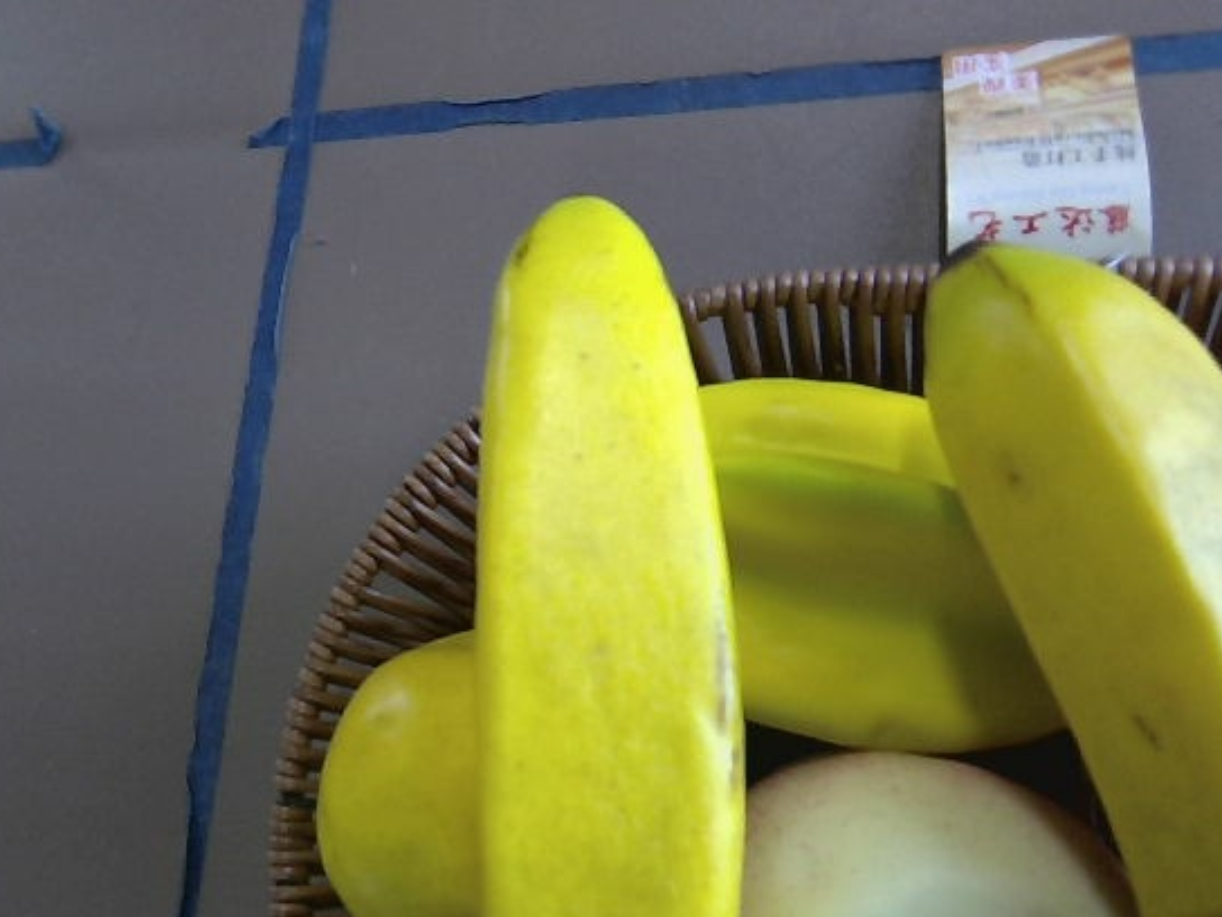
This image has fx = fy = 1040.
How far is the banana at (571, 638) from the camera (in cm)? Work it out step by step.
Actual size ≈ 3.5 cm
Edges: (477, 641), (733, 635)
Size in the image = √((733 − 477)² + (641 − 635)²) = 256 px
Distance from the camera = focal length × actual size / size in the image = 1040 × 3.5 / 256 = 14.2 cm
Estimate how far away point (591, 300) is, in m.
0.161
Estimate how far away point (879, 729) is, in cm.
17.8
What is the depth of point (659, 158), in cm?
28.0
